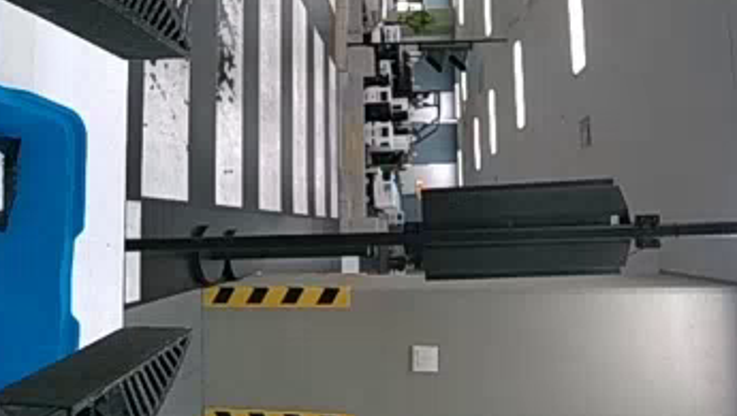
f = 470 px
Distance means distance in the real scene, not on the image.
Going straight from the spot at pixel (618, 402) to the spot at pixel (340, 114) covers 567 centimetres.
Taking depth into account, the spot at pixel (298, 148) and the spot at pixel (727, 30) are 334 centimetres apart.
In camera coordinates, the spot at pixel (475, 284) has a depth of 243 centimetres.
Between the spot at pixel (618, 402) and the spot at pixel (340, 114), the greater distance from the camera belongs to the spot at pixel (340, 114).
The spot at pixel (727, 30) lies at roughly 229 centimetres from the camera.
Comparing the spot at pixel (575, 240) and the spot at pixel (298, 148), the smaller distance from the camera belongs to the spot at pixel (575, 240).
